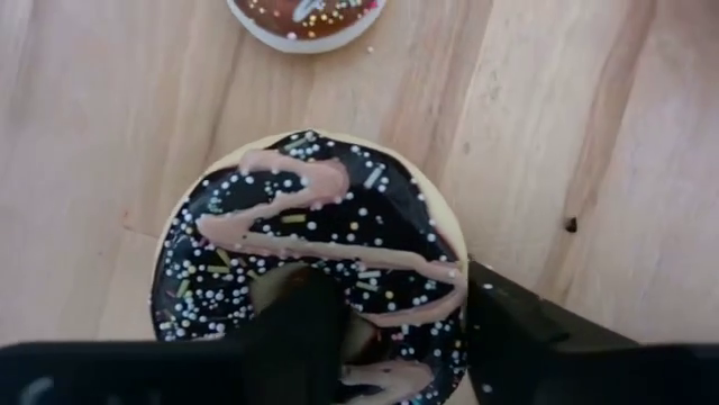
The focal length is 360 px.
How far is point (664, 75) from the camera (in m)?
0.10
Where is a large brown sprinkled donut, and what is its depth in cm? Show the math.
Location: (312, 198)
Edges: (174, 210), (461, 307)
Size in pixels = √((461 − 174)² + (307 − 210)²) = 303 px
Real size ≈ 6.7 cm
Depth = focal length × real size / size in pixels = 360 × 6.7 / 303 = 8.0 cm
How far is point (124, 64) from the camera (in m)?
0.10
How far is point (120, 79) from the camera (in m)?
0.10
